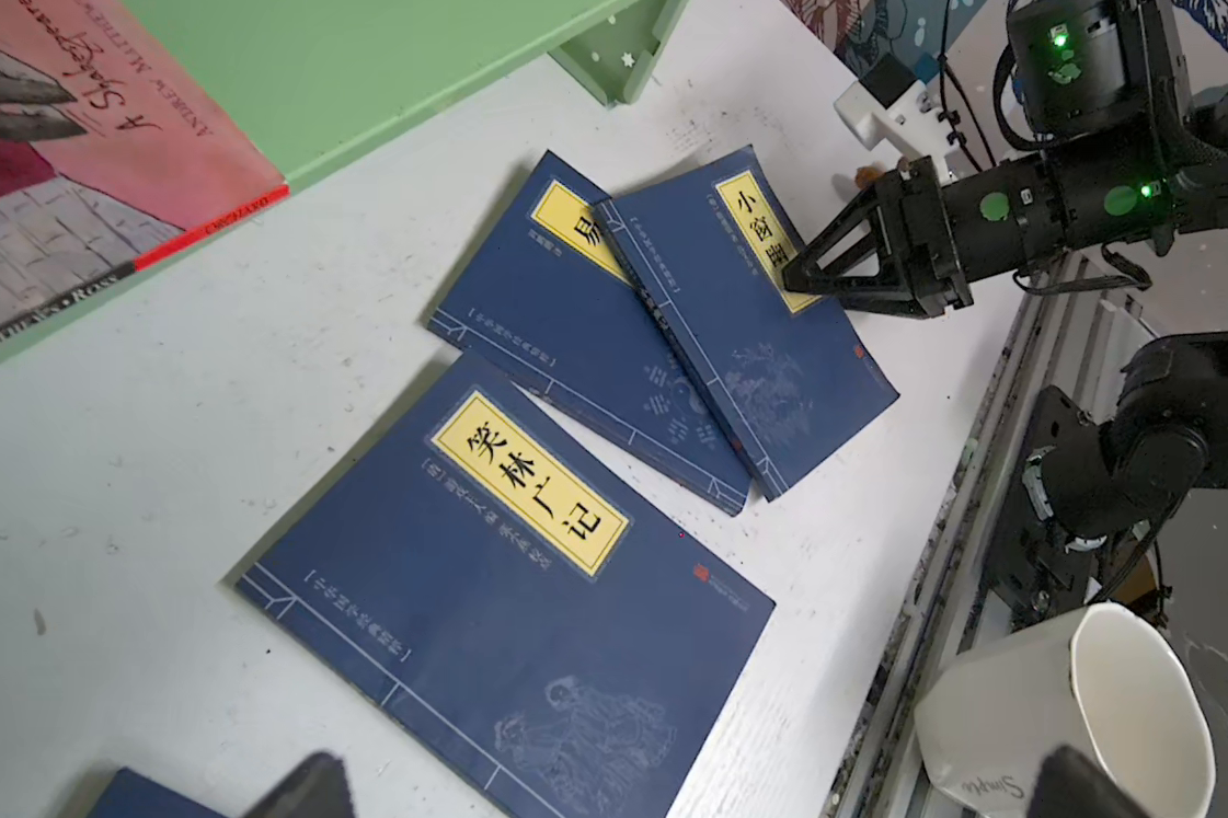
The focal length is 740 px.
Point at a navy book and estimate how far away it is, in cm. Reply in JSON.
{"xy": [485, 579], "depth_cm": 31.2}
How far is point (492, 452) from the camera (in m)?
0.336
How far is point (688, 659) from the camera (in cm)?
33.1
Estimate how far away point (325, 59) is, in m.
0.257
